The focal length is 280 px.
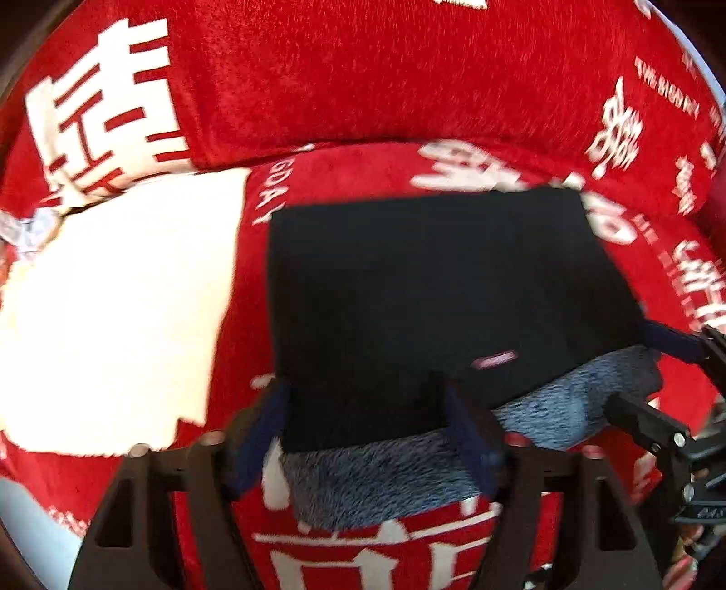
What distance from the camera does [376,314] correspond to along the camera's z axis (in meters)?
0.15

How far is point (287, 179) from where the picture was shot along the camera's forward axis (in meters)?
0.30

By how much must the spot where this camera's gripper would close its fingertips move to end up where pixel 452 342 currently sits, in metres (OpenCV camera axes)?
(0.045, -0.016, 0.007)

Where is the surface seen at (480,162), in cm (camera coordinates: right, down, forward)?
(15.7, -19.5, 32.0)

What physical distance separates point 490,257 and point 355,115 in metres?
0.26

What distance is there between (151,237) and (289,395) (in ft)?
0.90

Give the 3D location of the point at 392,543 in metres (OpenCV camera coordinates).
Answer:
(0.018, 0.152, 0.130)

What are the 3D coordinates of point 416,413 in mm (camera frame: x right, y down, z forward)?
(23, 49, 120)

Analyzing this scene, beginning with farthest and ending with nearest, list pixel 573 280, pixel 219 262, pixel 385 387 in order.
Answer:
pixel 219 262, pixel 573 280, pixel 385 387

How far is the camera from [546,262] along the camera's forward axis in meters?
0.16

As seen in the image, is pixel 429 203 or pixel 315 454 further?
pixel 429 203

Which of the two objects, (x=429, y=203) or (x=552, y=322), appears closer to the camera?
(x=552, y=322)

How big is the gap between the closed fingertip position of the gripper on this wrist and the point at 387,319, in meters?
0.03

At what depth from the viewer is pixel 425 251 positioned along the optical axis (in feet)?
0.53

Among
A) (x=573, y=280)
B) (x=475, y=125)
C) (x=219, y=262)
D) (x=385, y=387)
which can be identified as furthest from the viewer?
(x=475, y=125)

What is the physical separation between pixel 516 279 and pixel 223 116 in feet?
1.22

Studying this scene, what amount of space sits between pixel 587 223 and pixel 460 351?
0.17m

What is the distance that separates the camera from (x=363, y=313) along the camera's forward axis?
14.7 centimetres

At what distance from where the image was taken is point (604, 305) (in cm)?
14.1

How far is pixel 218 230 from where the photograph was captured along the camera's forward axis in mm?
255

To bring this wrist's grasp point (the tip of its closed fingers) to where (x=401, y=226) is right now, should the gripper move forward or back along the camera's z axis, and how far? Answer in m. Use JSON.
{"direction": "forward", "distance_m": 0.041}

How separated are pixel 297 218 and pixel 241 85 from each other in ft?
0.78

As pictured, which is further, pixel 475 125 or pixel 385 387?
pixel 475 125

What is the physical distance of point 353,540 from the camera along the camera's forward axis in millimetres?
131

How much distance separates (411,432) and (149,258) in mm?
298

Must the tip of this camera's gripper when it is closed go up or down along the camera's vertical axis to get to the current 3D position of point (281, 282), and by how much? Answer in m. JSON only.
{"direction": "up", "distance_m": 0.048}

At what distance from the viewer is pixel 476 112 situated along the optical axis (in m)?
0.28
